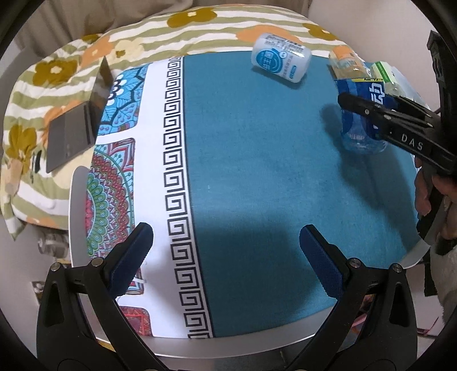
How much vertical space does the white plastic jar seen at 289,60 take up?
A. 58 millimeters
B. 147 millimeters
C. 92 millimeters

A. 58 millimeters

